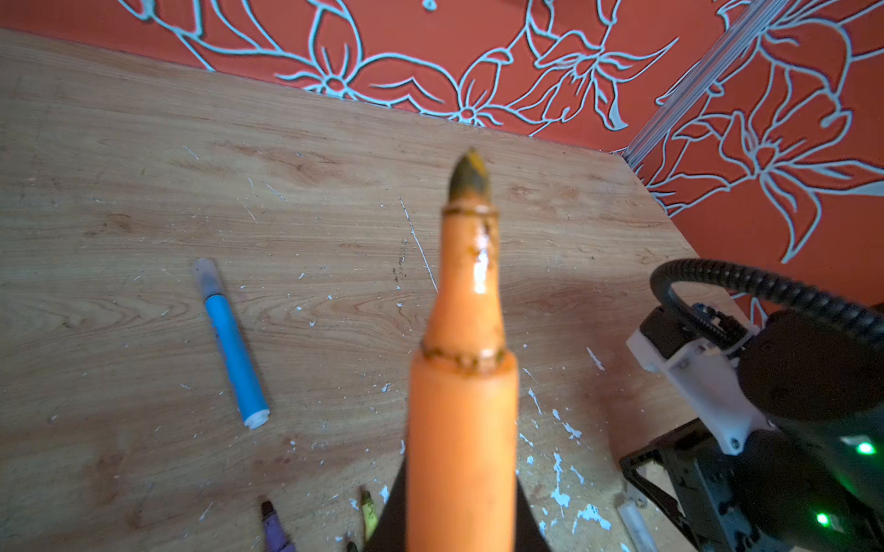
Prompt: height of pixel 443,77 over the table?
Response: 1.9 inches

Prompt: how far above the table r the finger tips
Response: 6.5 inches

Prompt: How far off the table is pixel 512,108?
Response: 1.1 inches

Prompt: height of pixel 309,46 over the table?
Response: 1.6 inches

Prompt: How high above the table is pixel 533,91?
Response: 2.5 inches

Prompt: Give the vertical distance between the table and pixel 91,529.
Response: 0.0 inches

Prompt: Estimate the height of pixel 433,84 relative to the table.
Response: 1.3 inches

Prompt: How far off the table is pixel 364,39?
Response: 2.7 inches

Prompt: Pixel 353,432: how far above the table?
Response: 0.0 inches

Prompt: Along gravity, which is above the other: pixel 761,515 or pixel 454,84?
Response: pixel 761,515

